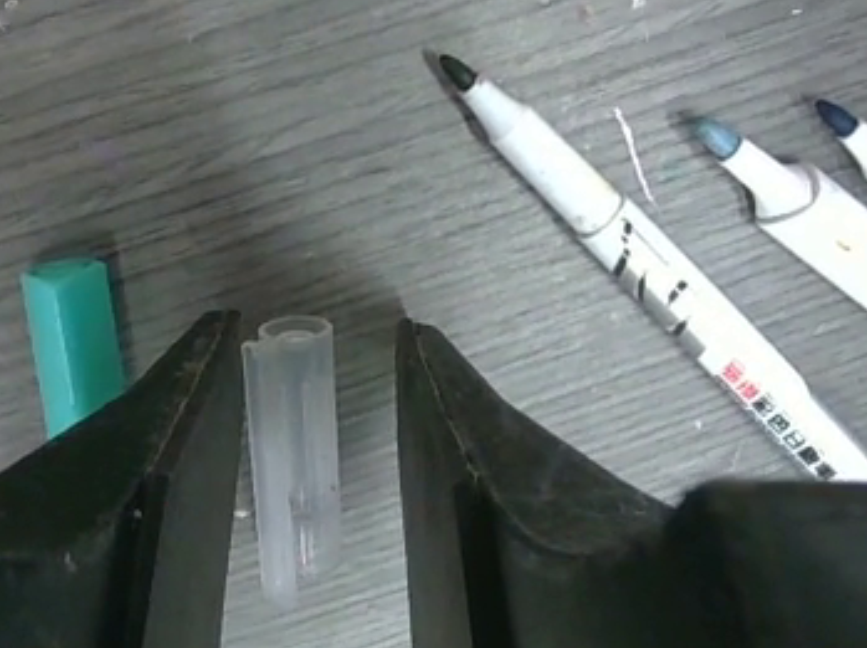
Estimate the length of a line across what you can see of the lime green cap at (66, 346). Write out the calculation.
True size ≈ 1.2 cm
Opposite edges: (32, 352), (118, 338)
Size in pixels = √((118 - 32)² + (352 - 338)²) = 87 px
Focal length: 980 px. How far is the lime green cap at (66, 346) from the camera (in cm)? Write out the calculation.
Depth = focal length × true size / size in pixels = 980 × 1.2 / 87 = 13.5 cm
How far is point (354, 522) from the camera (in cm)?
16.1
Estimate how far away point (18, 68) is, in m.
0.139
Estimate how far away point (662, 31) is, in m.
0.149
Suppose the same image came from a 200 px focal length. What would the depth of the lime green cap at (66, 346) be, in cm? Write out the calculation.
Depth = focal length × true size / size in pixels = 200 × 1.2 / 87 = 2.8 cm
